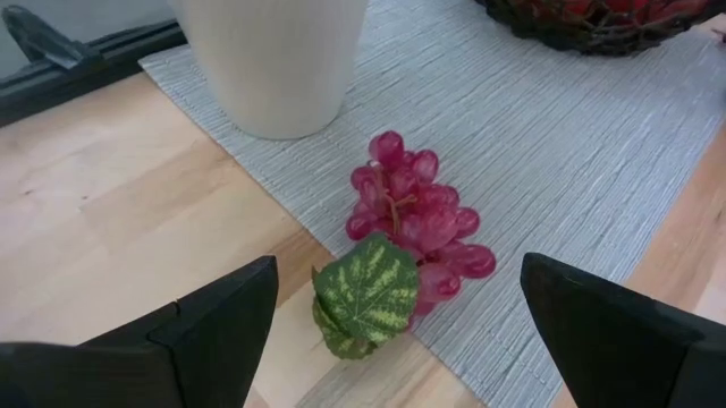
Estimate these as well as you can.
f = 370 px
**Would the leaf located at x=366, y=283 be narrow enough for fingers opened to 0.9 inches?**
No.

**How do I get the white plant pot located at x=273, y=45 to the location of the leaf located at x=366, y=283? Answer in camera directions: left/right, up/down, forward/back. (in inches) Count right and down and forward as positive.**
[+1.9, +4.7, -1.3]

